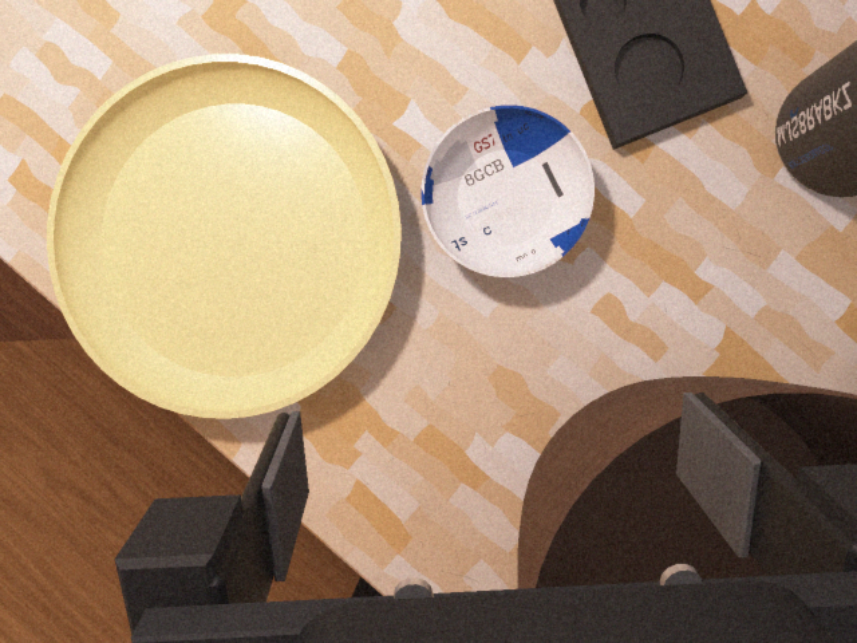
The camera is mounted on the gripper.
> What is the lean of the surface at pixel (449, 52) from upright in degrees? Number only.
90
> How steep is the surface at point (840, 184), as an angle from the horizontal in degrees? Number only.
90
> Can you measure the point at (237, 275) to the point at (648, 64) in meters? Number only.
0.242
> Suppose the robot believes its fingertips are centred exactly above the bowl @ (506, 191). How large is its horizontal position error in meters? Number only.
0.091
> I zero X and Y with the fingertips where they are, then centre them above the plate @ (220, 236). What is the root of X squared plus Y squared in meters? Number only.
0.152
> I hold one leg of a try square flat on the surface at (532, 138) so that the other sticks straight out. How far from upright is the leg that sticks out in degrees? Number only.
39
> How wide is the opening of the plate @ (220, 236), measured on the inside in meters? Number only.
0.180
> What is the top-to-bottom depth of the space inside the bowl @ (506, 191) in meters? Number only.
0.017
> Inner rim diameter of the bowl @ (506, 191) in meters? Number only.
0.082
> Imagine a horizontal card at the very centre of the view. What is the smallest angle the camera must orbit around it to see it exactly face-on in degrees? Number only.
4
